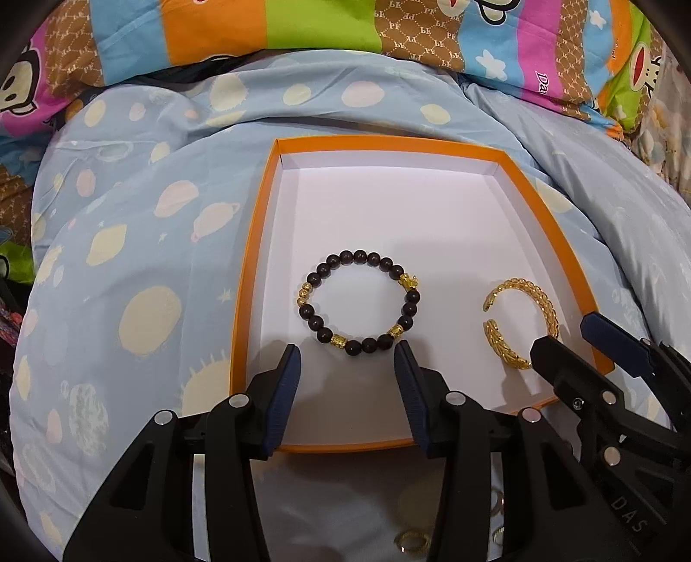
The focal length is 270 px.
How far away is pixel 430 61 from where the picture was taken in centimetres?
27.6

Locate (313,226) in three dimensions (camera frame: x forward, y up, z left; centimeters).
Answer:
(17.4, 3.6, 2.1)

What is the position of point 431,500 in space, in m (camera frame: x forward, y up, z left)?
(0.085, -0.100, -0.039)

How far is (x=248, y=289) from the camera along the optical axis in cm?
13.2

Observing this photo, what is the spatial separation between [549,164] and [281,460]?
1.235ft

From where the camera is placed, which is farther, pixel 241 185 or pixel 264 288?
pixel 241 185

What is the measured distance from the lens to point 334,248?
0.538ft

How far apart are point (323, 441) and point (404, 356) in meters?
0.053

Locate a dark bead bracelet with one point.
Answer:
(322, 273)

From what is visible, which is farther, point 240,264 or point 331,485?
point 240,264

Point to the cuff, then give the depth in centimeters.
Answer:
(540,298), 14.4 centimeters

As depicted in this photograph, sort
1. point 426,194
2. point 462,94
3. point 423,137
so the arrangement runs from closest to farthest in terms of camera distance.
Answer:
point 426,194 < point 423,137 < point 462,94

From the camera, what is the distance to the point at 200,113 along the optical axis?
239mm

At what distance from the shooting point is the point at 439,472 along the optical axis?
0.306 feet

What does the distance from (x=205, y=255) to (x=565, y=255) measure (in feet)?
0.835

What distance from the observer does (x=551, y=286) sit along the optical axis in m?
0.151

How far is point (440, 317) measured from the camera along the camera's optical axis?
140mm

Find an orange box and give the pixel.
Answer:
[255, 268]

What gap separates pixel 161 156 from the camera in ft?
0.827

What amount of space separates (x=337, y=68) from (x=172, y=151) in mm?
217
